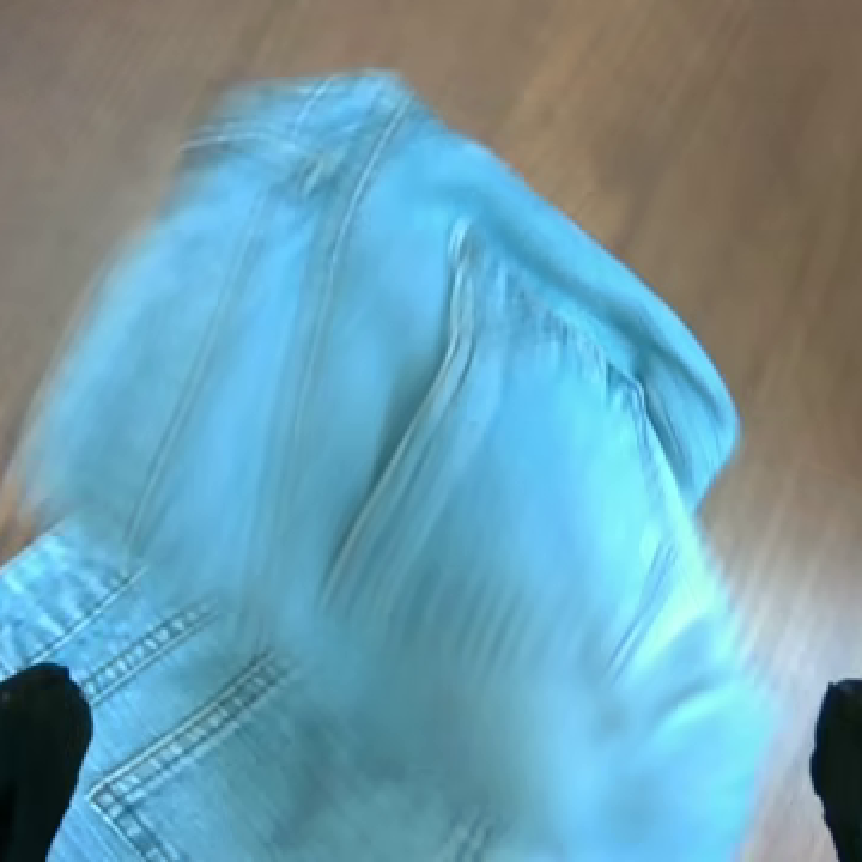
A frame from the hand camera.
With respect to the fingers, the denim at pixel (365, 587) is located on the left.
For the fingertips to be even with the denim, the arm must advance 21.0 centimetres.
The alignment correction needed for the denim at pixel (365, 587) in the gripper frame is 3.8 centimetres left and 14.3 centimetres down.
